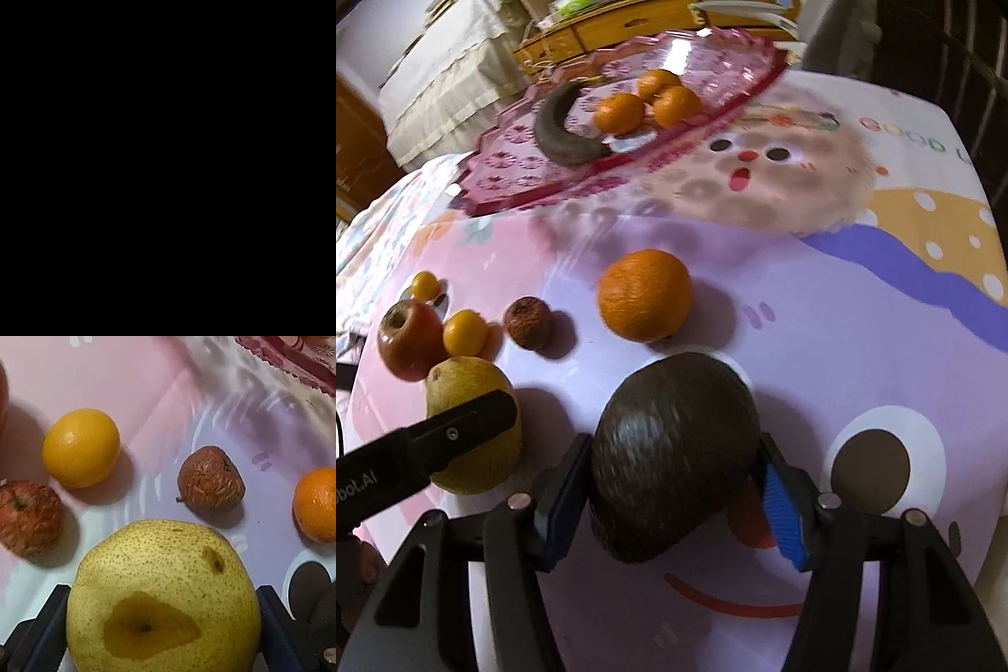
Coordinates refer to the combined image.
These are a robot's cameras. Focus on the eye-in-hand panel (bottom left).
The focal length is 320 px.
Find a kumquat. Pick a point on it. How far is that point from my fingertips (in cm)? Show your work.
Where the fingertips would meet: pixel (159, 593), depth ~ 13.1 cm
Kumquat: pixel (82, 447), depth ~ 11.9 cm
Ahead = object depth - fingertip depth = 11.9 - 13.1 = -1.2 cm
Right of the fingertips ~ -3.0 cm
Down from the fingertips ~ -5.9 cm
Total distance = sqrt(ahead**2 + right**2 + down**2) = sqrt((-1.2)**2 + (-3.0)**2 + (-5.9)**2) = 6.7 cm
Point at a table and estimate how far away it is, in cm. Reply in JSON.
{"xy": [110, 366], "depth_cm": 16.2}
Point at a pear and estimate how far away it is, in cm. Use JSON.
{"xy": [162, 622], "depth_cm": 8.5}
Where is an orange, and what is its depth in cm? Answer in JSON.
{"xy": [328, 505], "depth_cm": 14.9}
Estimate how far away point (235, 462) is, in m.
0.174
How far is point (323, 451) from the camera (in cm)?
20.3
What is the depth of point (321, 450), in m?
0.202
